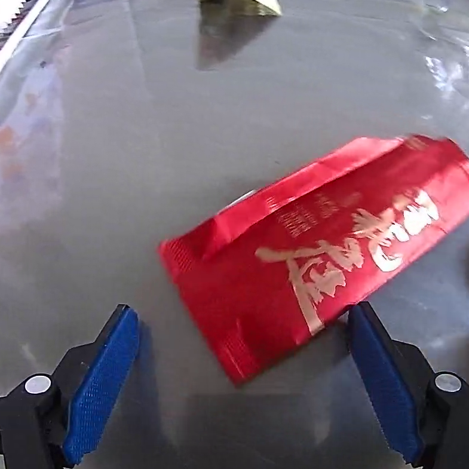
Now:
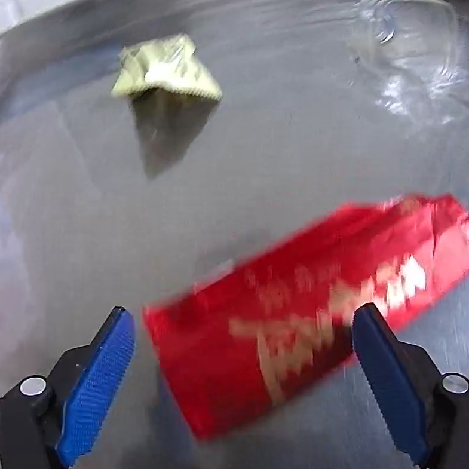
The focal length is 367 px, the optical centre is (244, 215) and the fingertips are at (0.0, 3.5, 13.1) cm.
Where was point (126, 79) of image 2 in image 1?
out of view
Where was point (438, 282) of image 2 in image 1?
[448, 215]
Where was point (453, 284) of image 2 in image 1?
[460, 219]
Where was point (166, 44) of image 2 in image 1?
out of view
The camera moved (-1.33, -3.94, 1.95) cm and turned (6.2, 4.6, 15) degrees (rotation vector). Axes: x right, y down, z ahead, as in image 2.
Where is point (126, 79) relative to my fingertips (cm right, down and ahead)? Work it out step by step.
In image 1: out of view, so can't triangulate
Depth ~ 19.2 cm
Right of the camera ~ -6.7 cm
Down from the camera ~ -7.8 cm
Offset = (right, down, depth) - fingertips = (-6.7, -7.8, 19.2) - (0.0, 3.5, 13.1) = (-6.7, -11.3, 6.1) cm
Would the fingertips close on that exact spot? no
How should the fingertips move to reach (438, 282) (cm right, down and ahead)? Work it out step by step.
In image 1: (448, 215)
Lens distortion: too large to triangulate
Depth ~ 13.0 cm
Right of the camera ~ 7.7 cm
Down from the camera ~ 2.7 cm
Offset = (right, down, depth) - fingertips = (7.7, 2.7, 13.0) - (0.0, 3.5, 13.1) = (7.7, -0.8, -0.1) cm
Would the fingertips close on that exact spot? no
